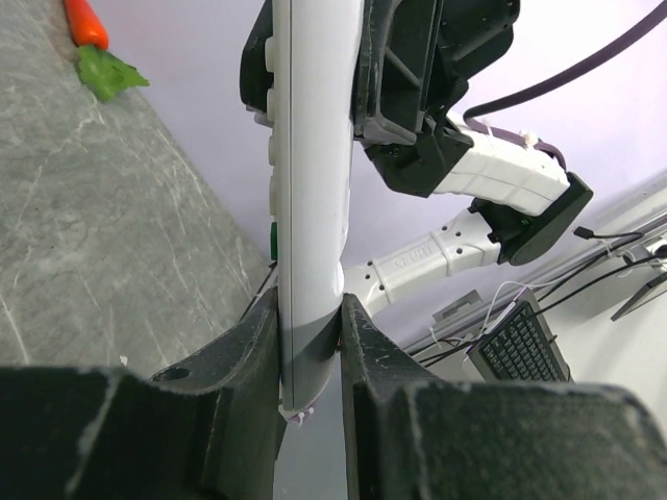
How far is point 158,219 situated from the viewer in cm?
52.6

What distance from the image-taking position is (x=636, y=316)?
31.00 inches

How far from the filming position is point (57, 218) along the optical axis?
374 millimetres

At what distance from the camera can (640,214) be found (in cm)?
71.3

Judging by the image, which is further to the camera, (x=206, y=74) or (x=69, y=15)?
(x=206, y=74)

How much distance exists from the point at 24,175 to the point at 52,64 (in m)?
0.228

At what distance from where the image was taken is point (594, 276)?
0.748m

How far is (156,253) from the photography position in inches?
18.93

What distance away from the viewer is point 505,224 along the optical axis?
1.545 feet

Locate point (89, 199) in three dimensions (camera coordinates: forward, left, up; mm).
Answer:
(427, 257, 56)

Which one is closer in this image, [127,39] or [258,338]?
[258,338]

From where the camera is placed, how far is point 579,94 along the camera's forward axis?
66.6cm

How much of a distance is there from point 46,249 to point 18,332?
87 mm

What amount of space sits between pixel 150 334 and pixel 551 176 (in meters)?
0.425

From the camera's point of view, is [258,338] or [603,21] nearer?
[258,338]

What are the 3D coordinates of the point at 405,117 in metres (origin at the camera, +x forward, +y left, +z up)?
(0.167, -0.030, 0.056)

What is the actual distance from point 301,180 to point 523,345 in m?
0.770

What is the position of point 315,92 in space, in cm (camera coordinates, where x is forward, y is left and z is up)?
(9.4, 0.4, 3.7)

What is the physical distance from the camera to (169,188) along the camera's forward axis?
59.5 cm

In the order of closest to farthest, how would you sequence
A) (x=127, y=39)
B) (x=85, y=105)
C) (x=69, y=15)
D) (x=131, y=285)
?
1. (x=131, y=285)
2. (x=85, y=105)
3. (x=69, y=15)
4. (x=127, y=39)

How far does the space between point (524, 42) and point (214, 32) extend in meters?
0.513

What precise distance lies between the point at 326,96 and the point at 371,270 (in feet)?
1.320

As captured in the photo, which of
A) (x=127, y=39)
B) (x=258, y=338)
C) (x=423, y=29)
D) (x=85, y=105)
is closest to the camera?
(x=258, y=338)
